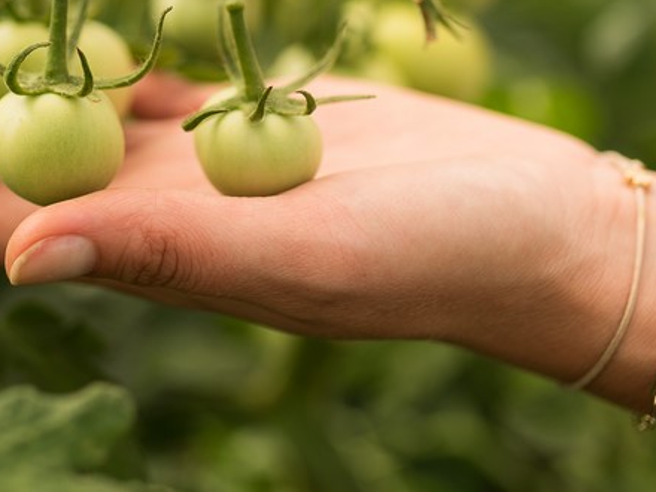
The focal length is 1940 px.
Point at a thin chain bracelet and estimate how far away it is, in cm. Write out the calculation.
Location: (626, 319)
Opposite edges: (632, 158), (640, 430)
Span in pixels = sqrt((640 - 632)^2 + (430 - 158)^2) = 272 px
Physical span ≈ 6.7 cm
Distance from the camera = focal length * physical span / span in pixels = 1940 * 6.7 / 272 = 47.8 cm
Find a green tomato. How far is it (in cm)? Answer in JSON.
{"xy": [36, 33], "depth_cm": 43.0}
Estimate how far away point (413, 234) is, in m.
0.40
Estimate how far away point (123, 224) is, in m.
0.38
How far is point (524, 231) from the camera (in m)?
0.43
